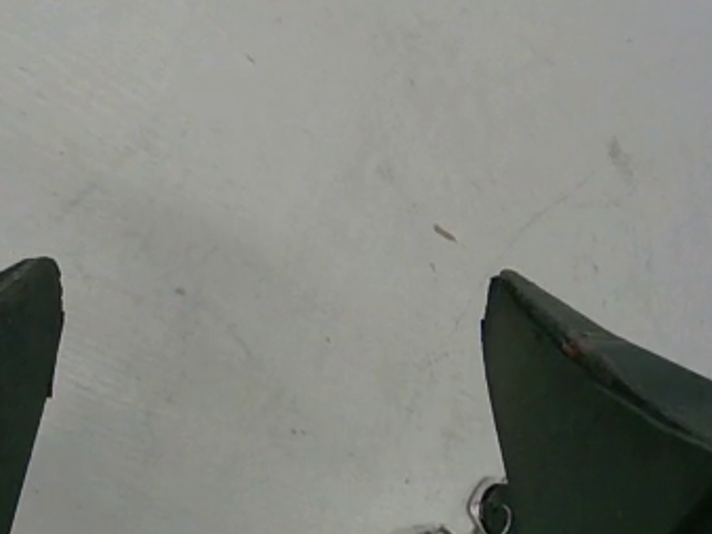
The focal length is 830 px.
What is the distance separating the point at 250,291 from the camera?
0.997 feet

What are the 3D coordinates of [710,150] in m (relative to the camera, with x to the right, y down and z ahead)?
(0.200, -0.066, 0.476)

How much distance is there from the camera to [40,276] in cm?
13.6

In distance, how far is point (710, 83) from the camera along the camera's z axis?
19.37 inches

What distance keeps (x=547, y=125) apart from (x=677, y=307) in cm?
11.5

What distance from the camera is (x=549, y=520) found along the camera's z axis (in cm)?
11.4

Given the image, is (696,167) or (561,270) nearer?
(561,270)

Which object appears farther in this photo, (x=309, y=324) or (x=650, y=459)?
(x=309, y=324)

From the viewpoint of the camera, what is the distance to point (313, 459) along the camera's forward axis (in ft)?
0.999

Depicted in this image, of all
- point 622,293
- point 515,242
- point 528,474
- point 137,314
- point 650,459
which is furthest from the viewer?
point 622,293

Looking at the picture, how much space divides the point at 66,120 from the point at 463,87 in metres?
0.187

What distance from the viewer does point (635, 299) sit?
1.362ft

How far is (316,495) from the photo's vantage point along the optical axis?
0.992 ft

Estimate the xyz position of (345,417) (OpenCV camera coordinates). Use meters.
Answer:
(-0.004, 0.055, 0.315)

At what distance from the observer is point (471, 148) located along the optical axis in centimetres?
37.8

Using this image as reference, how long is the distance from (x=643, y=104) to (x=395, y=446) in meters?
0.246

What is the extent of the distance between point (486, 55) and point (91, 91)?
196 mm

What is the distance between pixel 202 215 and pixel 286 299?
0.045 meters

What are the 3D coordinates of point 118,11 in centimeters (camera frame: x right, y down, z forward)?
(-8.9, -9.5, 29.7)

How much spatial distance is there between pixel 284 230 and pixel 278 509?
0.101 meters

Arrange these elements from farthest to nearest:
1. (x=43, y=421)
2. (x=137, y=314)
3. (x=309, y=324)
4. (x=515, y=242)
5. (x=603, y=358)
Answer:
(x=515, y=242) > (x=309, y=324) > (x=137, y=314) > (x=43, y=421) > (x=603, y=358)

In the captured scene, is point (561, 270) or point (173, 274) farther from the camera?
point (561, 270)

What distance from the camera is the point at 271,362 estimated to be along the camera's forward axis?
303 mm
